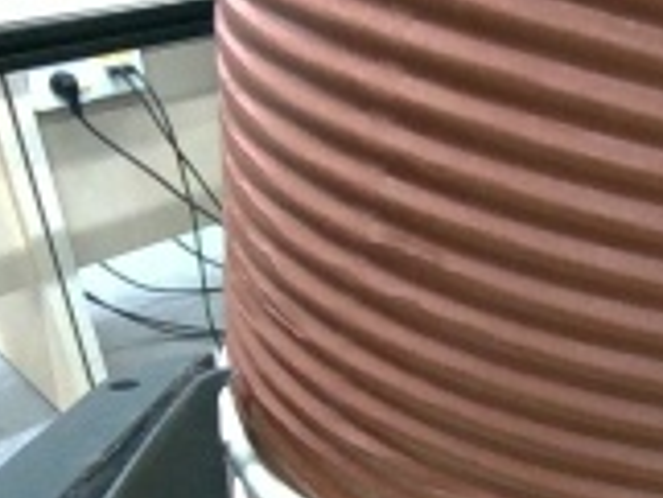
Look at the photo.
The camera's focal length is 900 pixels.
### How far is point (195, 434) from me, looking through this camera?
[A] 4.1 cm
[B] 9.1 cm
[B]

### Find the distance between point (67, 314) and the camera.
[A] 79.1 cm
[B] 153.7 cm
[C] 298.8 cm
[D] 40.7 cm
[B]

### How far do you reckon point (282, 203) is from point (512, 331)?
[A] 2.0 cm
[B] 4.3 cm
[A]

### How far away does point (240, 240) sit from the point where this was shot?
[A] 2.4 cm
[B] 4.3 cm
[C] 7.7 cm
[C]

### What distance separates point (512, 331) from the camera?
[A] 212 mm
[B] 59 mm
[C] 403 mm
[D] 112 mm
[B]

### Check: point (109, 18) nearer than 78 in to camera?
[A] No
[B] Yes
[B]

